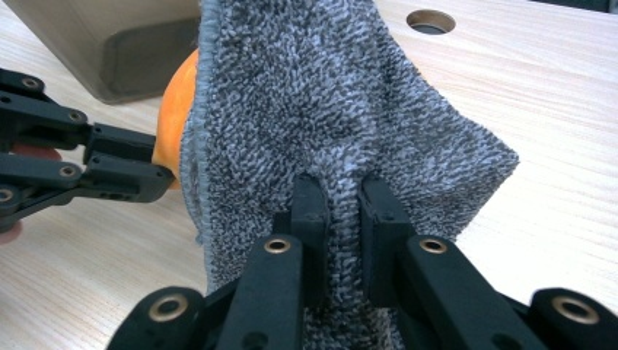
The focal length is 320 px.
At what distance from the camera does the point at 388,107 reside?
11.4cm

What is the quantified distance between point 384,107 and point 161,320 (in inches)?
3.63

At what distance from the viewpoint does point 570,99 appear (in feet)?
0.838

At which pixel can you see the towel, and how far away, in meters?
(328, 94), 0.095 meters

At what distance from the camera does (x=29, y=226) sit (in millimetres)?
204

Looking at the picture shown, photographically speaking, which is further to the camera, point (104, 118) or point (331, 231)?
point (104, 118)

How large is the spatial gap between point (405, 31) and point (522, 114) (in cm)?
14.0

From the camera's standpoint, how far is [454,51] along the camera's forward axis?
29.9 centimetres

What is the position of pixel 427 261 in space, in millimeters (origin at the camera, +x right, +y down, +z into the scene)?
(25, 18, 65)

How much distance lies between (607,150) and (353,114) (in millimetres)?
238

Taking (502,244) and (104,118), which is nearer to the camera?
(502,244)

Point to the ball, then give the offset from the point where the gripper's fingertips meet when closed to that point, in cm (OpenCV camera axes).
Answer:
[175,110], offset (-7.3, -3.8, 4.0)

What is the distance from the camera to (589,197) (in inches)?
8.01

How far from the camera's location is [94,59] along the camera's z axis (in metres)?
0.231

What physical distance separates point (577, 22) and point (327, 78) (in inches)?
14.67

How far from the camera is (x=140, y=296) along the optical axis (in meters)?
0.176

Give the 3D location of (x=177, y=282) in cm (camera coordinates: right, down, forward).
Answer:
(-7.5, 6.1, 18.0)

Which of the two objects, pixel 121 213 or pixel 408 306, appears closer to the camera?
pixel 408 306

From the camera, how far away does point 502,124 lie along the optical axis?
9.55 inches
